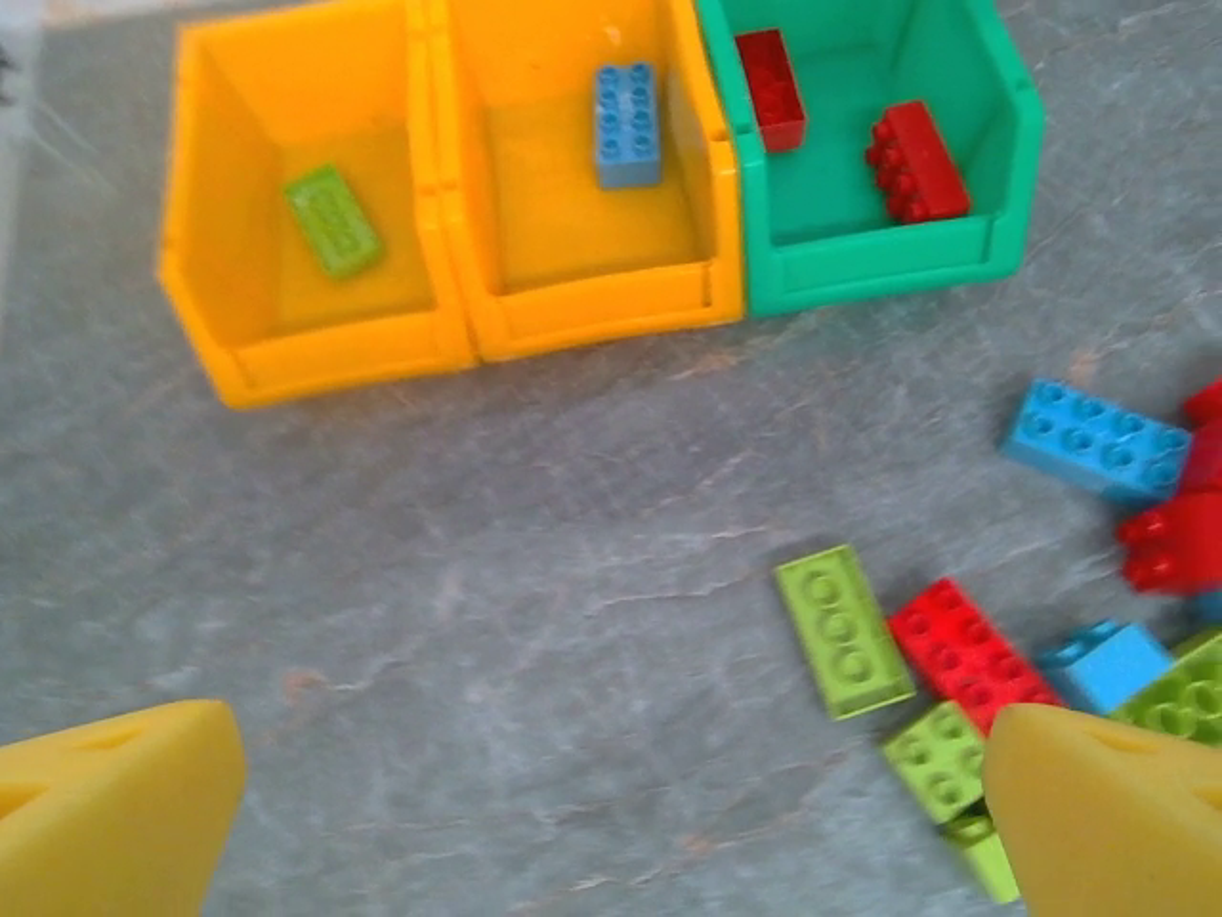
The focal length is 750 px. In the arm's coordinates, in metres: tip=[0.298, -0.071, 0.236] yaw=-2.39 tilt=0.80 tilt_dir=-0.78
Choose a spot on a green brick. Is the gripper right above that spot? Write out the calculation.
Green brick: at (854, 660)
Where the gripper would land: (642, 734)
Offset right in the picture ≈ 0.087 m
Offset up in the picture ≈ 0.027 m
Picture right, in the arm's axes = (cos(yaw), sin(yaw)) = (cos(-2.39), sin(-2.39)) = (-0.731, -0.683)
Picture up, in the arm's axes = (-sin(yaw), cos(yaw)) = (0.683, -0.731)
Move = offset right * picture right + offset up * picture up = 0.087 * (-0.731, -0.683) + 0.027 * (0.683, -0.731) = (-0.045, -0.079) m
New position = tip + move = (0.298, -0.071) + (-0.045, -0.079) = (0.253, -0.150) m
Length of the move = sqrt((-0.045)^2 + (-0.079)^2) = 0.091 m
Lined up (within 0.02 m)? 0.091 >= 0.02, so no
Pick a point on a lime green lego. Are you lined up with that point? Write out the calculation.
Lime green lego: at (936, 755)
Where the gripper would land: (642, 734)
Offset right in the picture ≈ 0.109 m
Offset up in the picture ≈ -0.009 m
Picture right, in the arm's axes = (cos(yaw), sin(yaw)) = (cos(-2.39), sin(-2.39)) = (-0.731, -0.683)
Picture up, in the arm's axes = (-sin(yaw), cos(yaw)) = (0.683, -0.731)
Move = offset right * picture right + offset up * picture up = 0.109 * (-0.731, -0.683) + (-0.009) * (0.683, -0.731) = (-0.086, -0.068) m
New position = tip + move = (0.298, -0.071) + (-0.086, -0.068) = (0.212, -0.139) m
Length of the move = sqrt((-0.086)^2 + (-0.068)^2) = 0.110 m
Lined up (within 0.02 m)? 0.110 >= 0.02, so no
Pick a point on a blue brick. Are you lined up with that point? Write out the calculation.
Blue brick: at (625, 90)
Where the gripper would land: (642, 734)
Offset right in the picture ≈ -0.001 m
Offset up in the picture ≈ 0.314 m
Picture right, in the arm's axes = (cos(yaw), sin(yaw)) = (cos(-2.39), sin(-2.39)) = (-0.731, -0.683)
Picture up, in the arm's axes = (-sin(yaw), cos(yaw)) = (0.683, -0.731)
Move = offset right * picture right + offset up * picture up = -0.001 * (-0.731, -0.683) + 0.314 * (0.683, -0.731) = (0.215, -0.229) m
New position = tip + move = (0.298, -0.071) + (0.215, -0.229) = (0.513, -0.300) m
Length of the move = sqrt(0.215^2 + (-0.229)^2) = 0.314 m
Lined up (within 0.02 m)? 0.314 >= 0.02, so no
